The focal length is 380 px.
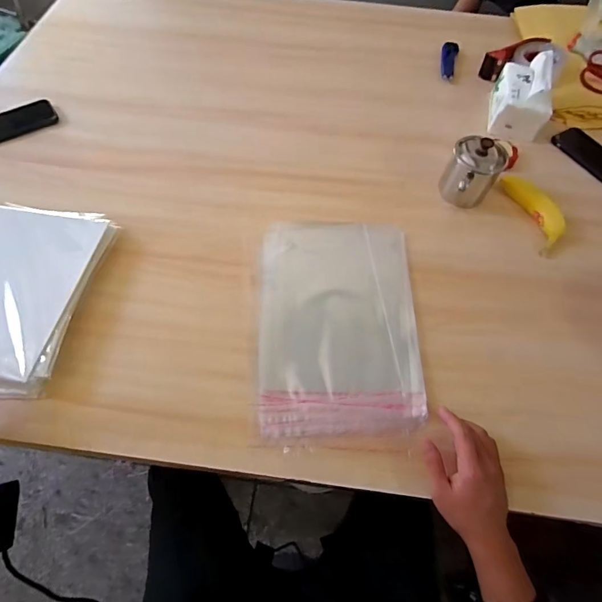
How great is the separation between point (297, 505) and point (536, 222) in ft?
3.344

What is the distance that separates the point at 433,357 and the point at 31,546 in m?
1.333

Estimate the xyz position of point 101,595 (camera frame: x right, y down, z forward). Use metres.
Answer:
(-0.557, 0.821, 1.073)

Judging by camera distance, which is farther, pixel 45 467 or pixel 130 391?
pixel 45 467

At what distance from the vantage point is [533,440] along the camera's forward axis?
56.7cm

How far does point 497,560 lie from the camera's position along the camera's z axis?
16.50 inches

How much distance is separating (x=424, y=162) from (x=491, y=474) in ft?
1.803

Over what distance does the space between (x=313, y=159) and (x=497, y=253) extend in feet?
1.300

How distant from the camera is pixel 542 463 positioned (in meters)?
0.554

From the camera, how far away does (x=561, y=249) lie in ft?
2.172

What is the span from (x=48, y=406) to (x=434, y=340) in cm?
53.9

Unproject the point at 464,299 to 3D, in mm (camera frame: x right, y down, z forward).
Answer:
(262, -3, 614)

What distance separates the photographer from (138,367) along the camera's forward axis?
21.97 inches

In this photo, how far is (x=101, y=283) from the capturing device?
0.586 m

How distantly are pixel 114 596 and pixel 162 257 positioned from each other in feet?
3.440

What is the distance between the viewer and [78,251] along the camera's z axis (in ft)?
2.085

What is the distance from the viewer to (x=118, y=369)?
55.1 centimetres

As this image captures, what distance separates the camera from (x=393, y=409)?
517mm

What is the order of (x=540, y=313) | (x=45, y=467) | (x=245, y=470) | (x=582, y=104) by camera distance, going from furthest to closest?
(x=45, y=467)
(x=582, y=104)
(x=540, y=313)
(x=245, y=470)

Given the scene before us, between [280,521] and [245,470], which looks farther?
[280,521]

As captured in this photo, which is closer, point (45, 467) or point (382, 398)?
point (382, 398)

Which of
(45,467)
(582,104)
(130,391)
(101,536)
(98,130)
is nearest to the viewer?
(130,391)

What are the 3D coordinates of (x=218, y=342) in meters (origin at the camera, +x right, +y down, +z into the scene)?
(-0.125, 0.062, 0.580)
